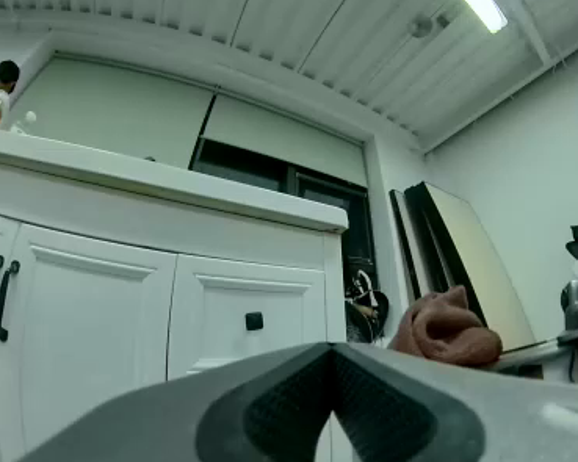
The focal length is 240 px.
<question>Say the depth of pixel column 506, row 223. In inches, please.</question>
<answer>68.8 in</answer>
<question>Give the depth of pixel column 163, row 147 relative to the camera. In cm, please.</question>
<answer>173.0 cm</answer>
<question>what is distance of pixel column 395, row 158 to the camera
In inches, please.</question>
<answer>97.0 in</answer>
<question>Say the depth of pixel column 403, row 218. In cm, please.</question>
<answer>199.3 cm</answer>
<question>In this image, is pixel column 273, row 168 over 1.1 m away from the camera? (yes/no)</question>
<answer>Yes</answer>
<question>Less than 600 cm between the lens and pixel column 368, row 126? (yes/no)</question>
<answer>Yes</answer>
